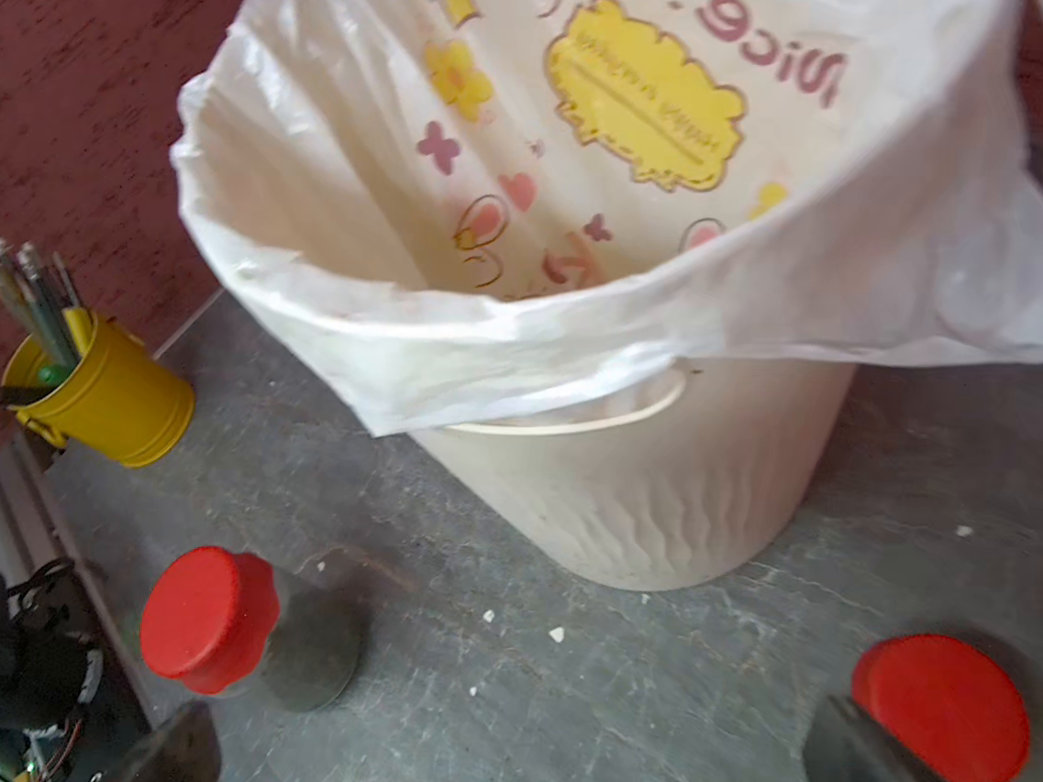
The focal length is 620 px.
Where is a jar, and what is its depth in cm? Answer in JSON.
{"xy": [238, 630], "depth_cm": 32.2}
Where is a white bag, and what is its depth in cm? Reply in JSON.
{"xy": [599, 122], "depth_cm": 32.9}
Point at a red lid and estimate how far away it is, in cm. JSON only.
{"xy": [935, 691], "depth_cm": 29.6}
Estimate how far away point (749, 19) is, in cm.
25.6
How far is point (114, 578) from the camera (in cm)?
53.5
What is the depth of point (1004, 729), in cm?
28.1
